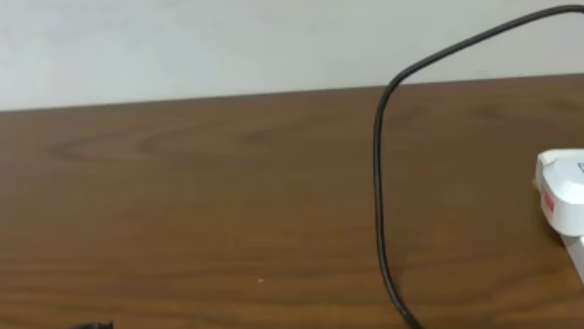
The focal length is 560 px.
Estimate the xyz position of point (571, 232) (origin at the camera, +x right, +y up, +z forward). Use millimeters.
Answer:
(168, -41, 314)

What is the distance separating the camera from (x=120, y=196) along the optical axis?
0.494 metres

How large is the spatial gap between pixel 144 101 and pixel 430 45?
0.330 meters

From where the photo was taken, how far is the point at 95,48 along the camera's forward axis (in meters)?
0.640

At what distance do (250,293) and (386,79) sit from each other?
33.7 centimetres

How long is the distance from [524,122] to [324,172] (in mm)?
190

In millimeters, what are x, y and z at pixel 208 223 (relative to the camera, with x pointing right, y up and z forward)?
(-62, -45, 436)

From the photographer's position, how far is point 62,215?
19.13 inches

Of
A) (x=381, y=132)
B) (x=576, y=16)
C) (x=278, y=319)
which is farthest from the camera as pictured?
(x=576, y=16)

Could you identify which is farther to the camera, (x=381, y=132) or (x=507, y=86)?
(x=507, y=86)

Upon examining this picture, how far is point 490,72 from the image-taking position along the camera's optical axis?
1.947ft

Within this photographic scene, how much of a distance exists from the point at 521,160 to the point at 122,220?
32.2 centimetres

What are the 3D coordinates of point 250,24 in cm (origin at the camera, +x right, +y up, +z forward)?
(-4.1, 14.8, 60.4)

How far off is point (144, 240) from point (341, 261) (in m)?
0.154

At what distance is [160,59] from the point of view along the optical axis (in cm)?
63.7

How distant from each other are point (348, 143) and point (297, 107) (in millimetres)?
107

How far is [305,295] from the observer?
0.346 meters

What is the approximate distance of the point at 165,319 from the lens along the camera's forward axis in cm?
35.3

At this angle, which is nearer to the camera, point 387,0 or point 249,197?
point 249,197

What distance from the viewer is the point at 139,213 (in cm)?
46.6

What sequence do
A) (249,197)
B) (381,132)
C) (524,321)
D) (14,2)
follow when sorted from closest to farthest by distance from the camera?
(524,321), (249,197), (381,132), (14,2)

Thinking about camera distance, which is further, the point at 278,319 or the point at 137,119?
the point at 137,119

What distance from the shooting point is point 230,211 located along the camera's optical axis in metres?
0.445
